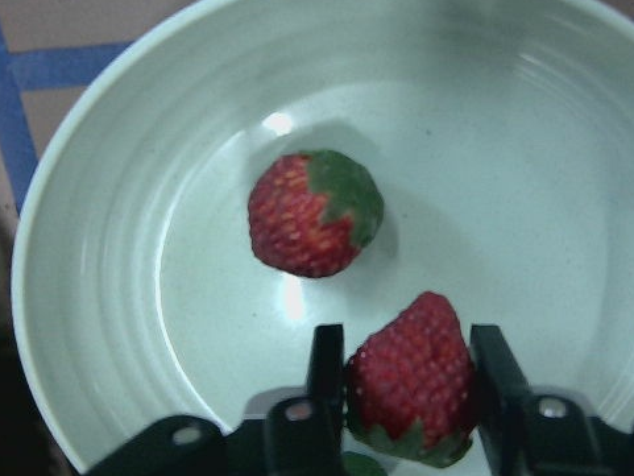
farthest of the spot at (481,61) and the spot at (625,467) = the spot at (481,61)
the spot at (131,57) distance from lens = 5.3 inches
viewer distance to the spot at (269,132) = 6.3 inches
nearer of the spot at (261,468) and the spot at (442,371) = the spot at (261,468)
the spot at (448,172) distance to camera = 6.3 inches
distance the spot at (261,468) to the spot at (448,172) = 3.6 inches
